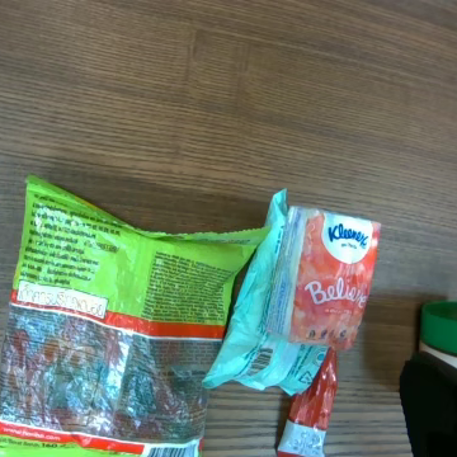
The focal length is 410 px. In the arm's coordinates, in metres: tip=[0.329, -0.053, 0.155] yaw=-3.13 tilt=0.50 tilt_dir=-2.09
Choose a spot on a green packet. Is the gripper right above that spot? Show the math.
Green packet: pixel (122, 290)
Going straight down, the gripper lands at: (129, 281)
Offset right in the picture ≈ -0.004 m
Offset up in the picture ≈ -0.005 m
Picture right, in the arm's axes = (cos(yaw), sin(yaw)) = (cos(-3.13), sin(-3.13)) = (-1.000, -0.012)
Picture up, in the arm's axes = (-sin(yaw), cos(yaw)) = (0.012, -1.000)
Move = offset right · picture right + offset up · picture up = -0.004 · (-1.000, -0.012) + (-0.005) · (0.012, -1.000) = (0.004, 0.005) m
Goal = tip + move = (0.329, -0.053) + (0.004, 0.005) = (0.333, -0.048) m
Distance to move = √(0.004² + 0.005²) = 0.006 m
Lined up (within 0.02 m)? 0.006 < 0.02, so yes
